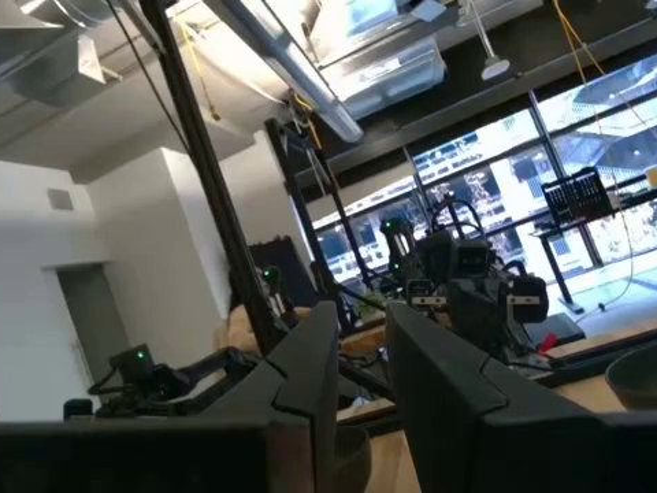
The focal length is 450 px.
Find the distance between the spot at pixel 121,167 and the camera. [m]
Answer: 4.431
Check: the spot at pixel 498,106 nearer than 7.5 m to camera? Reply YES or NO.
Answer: YES
